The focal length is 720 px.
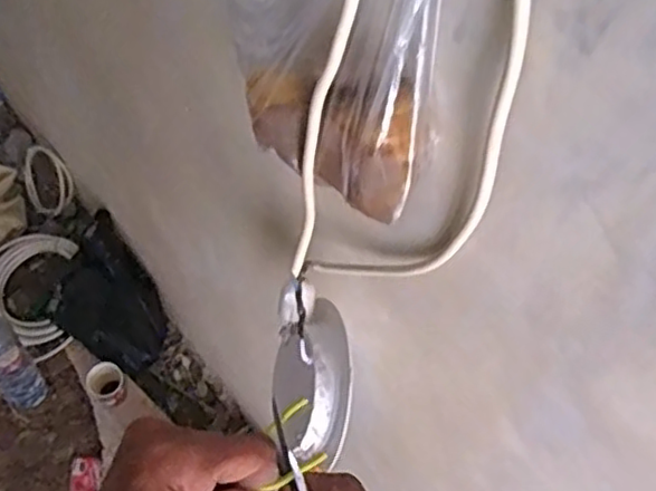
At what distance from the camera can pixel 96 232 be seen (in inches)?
61.33

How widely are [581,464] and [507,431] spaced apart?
0.240 feet

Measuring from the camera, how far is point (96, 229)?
1.56m

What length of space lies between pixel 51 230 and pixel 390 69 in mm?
1467

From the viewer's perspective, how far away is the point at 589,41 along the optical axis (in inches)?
14.40

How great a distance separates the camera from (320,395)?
667mm

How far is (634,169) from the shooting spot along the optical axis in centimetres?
38.6

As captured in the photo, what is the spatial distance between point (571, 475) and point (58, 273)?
1.30m

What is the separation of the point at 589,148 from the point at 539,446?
28.5 cm

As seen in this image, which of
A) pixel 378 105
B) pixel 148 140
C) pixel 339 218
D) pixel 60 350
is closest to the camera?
pixel 378 105

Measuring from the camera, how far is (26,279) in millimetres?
1621

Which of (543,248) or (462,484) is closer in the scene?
(543,248)

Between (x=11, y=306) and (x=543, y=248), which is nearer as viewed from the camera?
(x=543, y=248)

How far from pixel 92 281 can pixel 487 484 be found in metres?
1.13

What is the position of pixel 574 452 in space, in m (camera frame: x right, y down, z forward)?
(0.184, 0.156, 0.557)

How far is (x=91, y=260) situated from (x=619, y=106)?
1.38 metres

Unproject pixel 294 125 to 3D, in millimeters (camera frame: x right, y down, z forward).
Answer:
(-25, -84, 514)

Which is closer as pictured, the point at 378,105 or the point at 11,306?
the point at 378,105

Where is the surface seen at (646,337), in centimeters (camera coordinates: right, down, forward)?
(18.3, 5.4, 43.7)

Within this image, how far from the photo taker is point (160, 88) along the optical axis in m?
1.01

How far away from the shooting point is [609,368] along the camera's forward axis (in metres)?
0.47

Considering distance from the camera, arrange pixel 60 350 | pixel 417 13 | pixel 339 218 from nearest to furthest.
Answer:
pixel 417 13
pixel 339 218
pixel 60 350

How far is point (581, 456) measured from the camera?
0.55 metres
